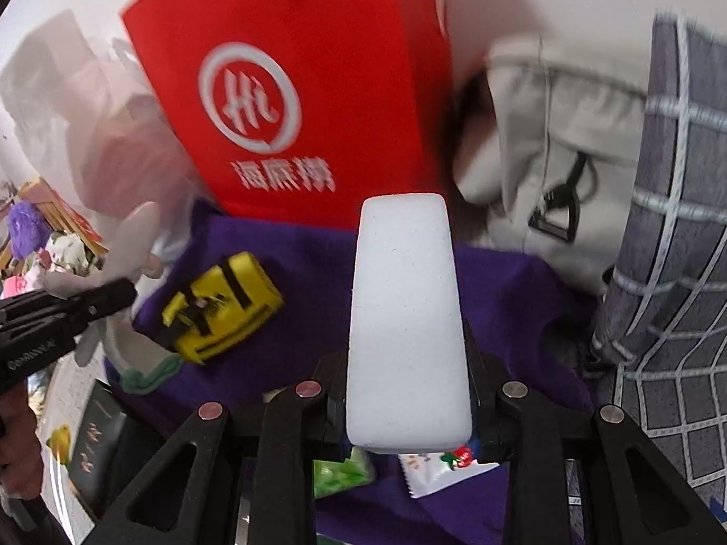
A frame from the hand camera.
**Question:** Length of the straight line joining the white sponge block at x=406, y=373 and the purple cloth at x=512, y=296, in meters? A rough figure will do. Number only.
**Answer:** 0.14

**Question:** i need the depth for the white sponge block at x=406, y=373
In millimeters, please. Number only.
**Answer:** 76

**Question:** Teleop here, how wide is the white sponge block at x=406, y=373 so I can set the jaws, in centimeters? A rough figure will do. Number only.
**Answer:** 3

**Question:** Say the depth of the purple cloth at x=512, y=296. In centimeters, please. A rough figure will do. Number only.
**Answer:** 20

